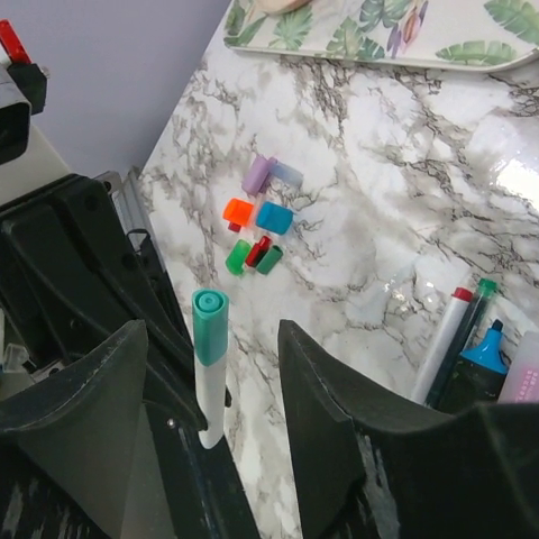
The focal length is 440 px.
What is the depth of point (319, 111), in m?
0.430
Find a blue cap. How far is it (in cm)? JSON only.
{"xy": [275, 218], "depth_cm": 41.9}
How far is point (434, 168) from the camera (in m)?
0.317
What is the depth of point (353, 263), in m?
0.357
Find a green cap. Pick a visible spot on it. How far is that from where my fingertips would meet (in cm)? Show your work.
Where the fingertips would meet: pixel (211, 330), depth: about 14.9 cm
Green cap: pixel (210, 303), depth: about 14.2 cm
Forward = object depth - fingertip depth = 14.2 - 14.9 = -0.7 cm
Right of the fingertips: about 0.0 cm
Down from the fingertips: about -0.9 cm
Straight-line distance = sqrt(forward^2 + right^2 + down^2) = sqrt((-0.7)^2 + 0.0^2 + (-0.9)^2) = 1.1 cm
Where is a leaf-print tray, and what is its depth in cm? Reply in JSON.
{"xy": [447, 34], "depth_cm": 32.5}
